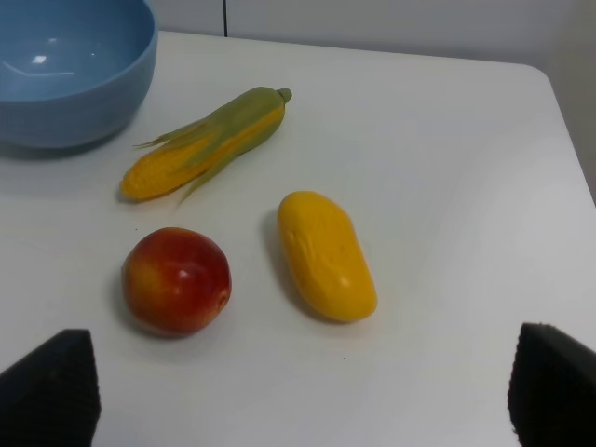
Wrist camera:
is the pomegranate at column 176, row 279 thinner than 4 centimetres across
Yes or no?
No
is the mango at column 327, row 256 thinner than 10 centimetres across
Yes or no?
Yes
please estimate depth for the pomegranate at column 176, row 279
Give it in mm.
~382 millimetres
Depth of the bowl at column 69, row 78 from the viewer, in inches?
~23.3 inches
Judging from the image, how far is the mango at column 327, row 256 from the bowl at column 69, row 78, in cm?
~35.8 centimetres
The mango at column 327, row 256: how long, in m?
~0.114 metres
